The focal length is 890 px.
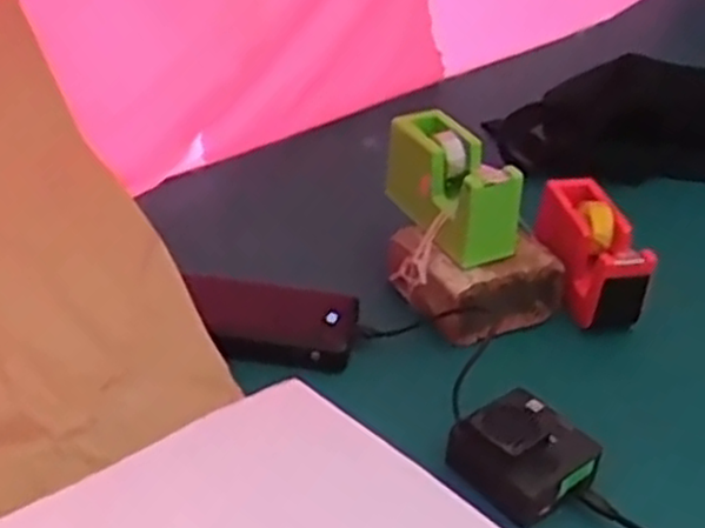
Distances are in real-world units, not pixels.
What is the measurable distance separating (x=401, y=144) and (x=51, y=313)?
32.0 cm

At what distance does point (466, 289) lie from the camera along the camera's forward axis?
0.693 meters

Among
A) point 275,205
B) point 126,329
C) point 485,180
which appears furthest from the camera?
point 275,205

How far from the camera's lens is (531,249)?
73.1 cm

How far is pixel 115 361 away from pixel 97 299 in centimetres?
4.4

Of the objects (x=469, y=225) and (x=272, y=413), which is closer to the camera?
(x=272, y=413)

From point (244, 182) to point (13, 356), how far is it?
0.385 meters

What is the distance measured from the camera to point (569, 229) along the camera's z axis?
0.741 metres

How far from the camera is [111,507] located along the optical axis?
0.541 m

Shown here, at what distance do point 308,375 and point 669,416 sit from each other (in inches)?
19.29

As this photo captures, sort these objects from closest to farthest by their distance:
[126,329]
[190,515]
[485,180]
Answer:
[190,515]
[126,329]
[485,180]

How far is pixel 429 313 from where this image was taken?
720mm

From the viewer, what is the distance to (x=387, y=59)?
102.2 centimetres

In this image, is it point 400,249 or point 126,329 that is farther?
point 400,249

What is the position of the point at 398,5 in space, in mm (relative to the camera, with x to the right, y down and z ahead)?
(49, -275, 953)

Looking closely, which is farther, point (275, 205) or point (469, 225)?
point (275, 205)

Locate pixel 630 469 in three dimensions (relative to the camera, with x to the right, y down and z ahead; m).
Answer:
(0.321, 0.238, 1.014)

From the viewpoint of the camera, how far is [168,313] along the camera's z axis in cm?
62.7

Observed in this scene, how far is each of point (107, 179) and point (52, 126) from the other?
2.07 inches

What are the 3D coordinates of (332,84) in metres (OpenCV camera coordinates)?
(-0.023, -0.207, 1.028)

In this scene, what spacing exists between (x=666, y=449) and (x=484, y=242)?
436 mm

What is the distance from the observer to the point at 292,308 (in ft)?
2.324

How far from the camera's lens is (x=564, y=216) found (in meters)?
0.749
